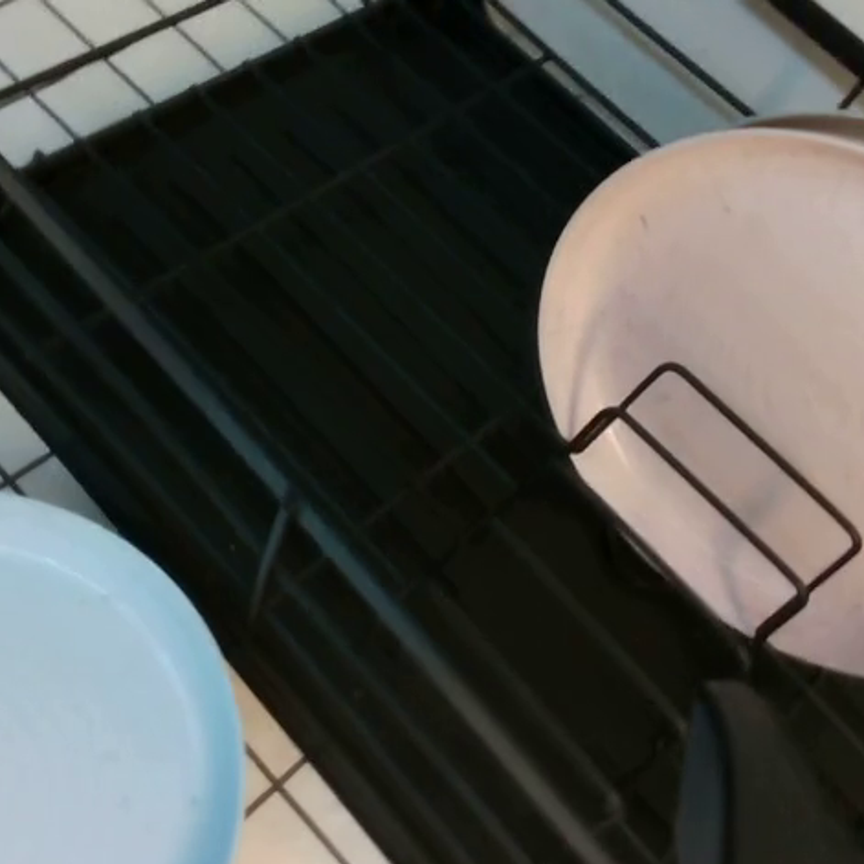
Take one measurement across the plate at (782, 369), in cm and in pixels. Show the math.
Physical size ≈ 18.7 cm
Opposite edges: (760, 123), (760, 626)
Apparent size = 626 - 123 = 503 px
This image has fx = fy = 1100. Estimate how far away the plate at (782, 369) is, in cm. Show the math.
Distance from the camera = focal length × physical size / apparent size = 1100 × 18.7 / 503 = 40.9 cm
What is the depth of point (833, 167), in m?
0.353
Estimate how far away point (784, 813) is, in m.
0.087
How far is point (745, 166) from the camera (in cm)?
36.9
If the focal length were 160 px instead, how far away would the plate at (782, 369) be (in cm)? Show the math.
Distance from the camera = focal length × physical size / apparent size = 160 × 18.7 / 503 = 5.9 cm
